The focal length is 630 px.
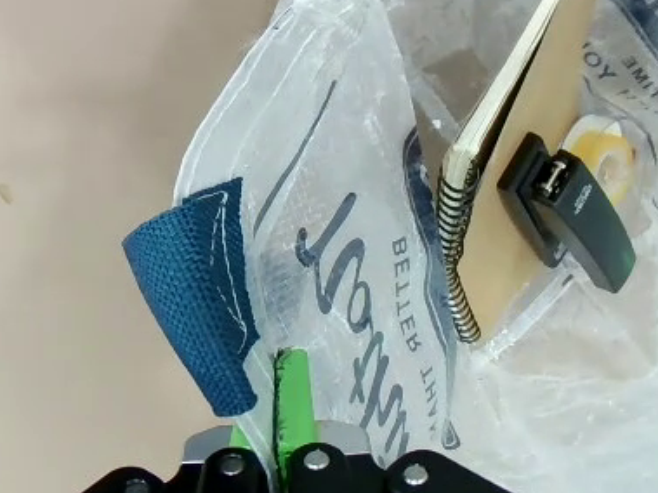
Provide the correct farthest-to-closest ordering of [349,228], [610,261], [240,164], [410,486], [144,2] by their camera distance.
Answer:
[144,2], [610,261], [349,228], [240,164], [410,486]

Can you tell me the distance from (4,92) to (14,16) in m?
0.045

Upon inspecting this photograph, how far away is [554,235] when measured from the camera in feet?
0.637

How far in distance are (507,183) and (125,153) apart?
0.237m

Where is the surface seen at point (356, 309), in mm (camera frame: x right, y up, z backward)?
(7, -16, -153)

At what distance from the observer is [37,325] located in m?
0.352

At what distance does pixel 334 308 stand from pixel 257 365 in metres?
0.027

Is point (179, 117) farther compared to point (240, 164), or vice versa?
point (179, 117)

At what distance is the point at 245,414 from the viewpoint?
0.402 ft

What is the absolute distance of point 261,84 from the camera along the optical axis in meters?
0.123

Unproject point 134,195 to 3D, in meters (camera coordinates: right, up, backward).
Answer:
(-0.112, 0.030, -0.348)

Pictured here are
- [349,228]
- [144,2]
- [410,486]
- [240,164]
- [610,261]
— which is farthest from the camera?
[144,2]

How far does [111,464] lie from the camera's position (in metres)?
0.379

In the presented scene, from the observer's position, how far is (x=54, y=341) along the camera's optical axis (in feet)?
1.167

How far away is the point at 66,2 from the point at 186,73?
82mm

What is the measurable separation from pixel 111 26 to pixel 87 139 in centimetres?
6.6

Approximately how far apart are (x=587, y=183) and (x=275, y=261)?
10.7 cm

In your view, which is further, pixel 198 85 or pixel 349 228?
pixel 198 85

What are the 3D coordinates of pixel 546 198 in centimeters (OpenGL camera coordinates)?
(6.5, 1.4, -17.8)

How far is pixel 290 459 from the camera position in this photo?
0.109m

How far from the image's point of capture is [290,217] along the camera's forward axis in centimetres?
13.2

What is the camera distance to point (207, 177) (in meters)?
0.116

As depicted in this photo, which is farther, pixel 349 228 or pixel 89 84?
pixel 89 84
